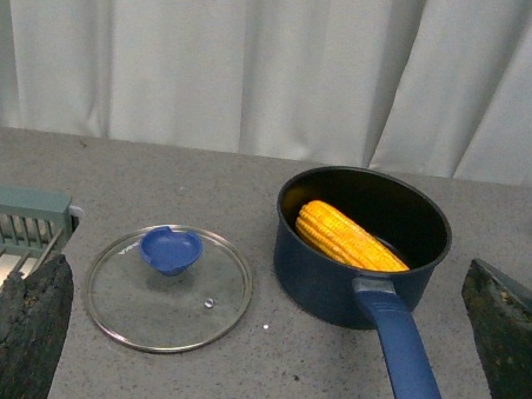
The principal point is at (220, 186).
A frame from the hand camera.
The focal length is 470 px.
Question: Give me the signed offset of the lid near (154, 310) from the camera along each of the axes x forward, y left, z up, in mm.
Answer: [454, 64, -118]

